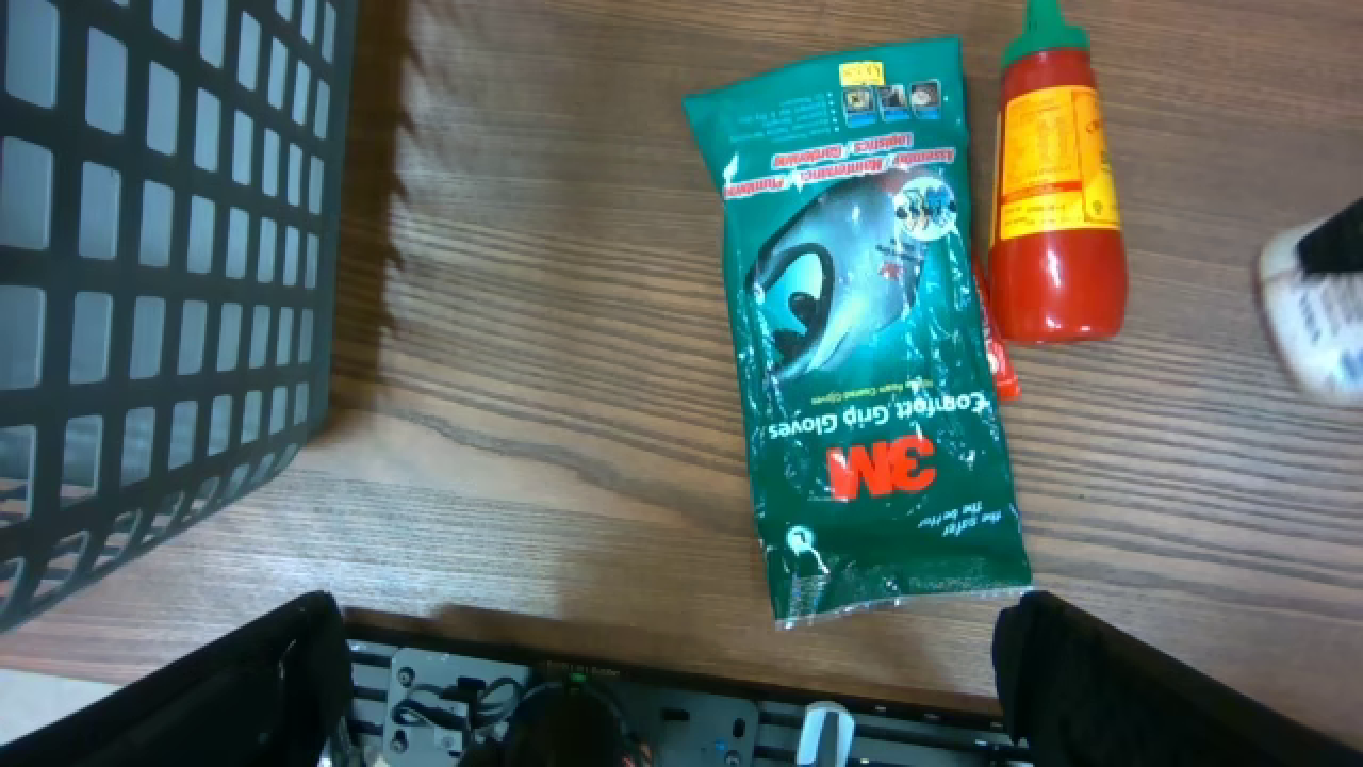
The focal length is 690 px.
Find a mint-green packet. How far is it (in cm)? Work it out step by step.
Position in the image: (831, 137)
Endpoints: (820, 58), (904, 597)
Apparent size = √((904 - 820)² + (597 - 58)²) = 546 px
True size ≈ 28.2 cm
Depth = focal length · true size / apparent size = 690 · 28.2 / 546 = 35.6 cm
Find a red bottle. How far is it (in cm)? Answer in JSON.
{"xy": [1057, 252], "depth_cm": 32.3}
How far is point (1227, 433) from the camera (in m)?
0.382
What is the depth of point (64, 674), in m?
0.398
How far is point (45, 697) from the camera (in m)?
0.400
